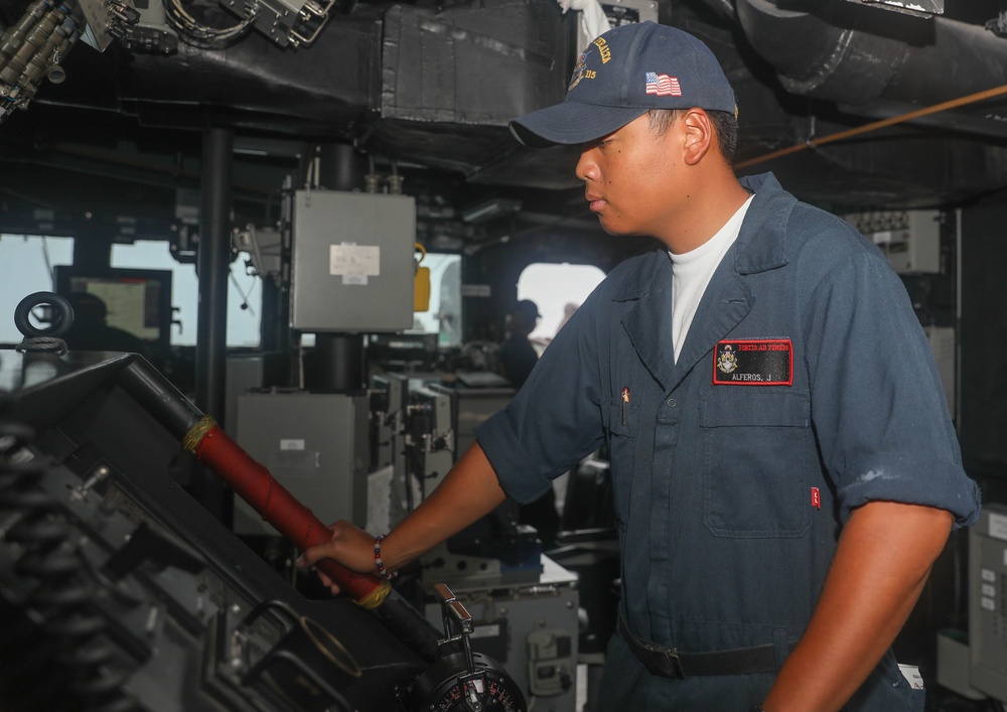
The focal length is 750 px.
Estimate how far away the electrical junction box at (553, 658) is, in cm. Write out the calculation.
Edges: (550, 628), (550, 696)
True span ≈ 22.1 cm
Span in the image = 696 − 628 = 68 px
Depth = focal length × true span ÷ span in the image = 750 × 22.1 ÷ 68 = 243.8 cm
